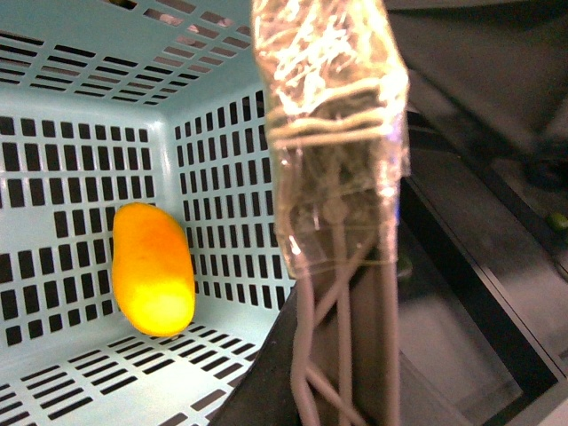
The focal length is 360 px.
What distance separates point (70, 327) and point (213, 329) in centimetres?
11.4

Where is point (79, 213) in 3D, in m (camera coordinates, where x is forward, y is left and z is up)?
(0.291, 0.168, 0.004)

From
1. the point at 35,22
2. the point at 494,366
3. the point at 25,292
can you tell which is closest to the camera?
the point at 35,22

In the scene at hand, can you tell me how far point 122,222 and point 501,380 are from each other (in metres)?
0.76

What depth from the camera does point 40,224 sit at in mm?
270

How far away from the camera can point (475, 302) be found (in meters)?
0.78

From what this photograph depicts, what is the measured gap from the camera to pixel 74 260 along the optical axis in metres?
0.29

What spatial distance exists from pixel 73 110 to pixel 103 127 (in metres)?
0.03

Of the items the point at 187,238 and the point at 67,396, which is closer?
the point at 67,396

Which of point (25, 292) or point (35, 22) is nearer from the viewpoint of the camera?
point (35, 22)

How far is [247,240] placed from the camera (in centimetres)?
29.3

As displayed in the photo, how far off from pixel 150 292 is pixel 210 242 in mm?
69

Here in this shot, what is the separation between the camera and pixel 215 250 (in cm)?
31.6

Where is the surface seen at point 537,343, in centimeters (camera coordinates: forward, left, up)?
(71.6, -52.0, -25.6)

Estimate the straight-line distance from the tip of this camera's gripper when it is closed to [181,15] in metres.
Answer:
0.18

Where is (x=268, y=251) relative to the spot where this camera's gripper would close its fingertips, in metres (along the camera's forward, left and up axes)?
(0.174, 0.021, -0.008)

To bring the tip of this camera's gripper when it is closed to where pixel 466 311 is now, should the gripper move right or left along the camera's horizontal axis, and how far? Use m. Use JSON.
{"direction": "right", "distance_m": 0.402}

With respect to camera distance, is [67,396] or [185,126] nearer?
[67,396]

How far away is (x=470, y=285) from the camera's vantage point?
795 millimetres

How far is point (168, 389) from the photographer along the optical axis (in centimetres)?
23.0

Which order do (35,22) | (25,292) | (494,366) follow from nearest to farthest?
(35,22)
(25,292)
(494,366)

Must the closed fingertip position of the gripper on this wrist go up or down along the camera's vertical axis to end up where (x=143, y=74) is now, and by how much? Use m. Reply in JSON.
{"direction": "up", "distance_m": 0.126}

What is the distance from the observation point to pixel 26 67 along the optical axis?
228 millimetres

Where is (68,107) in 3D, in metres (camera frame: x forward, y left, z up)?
(0.278, 0.170, 0.087)

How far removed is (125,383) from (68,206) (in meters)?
0.15

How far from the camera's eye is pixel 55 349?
0.27 meters

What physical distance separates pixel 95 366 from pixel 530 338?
0.80m
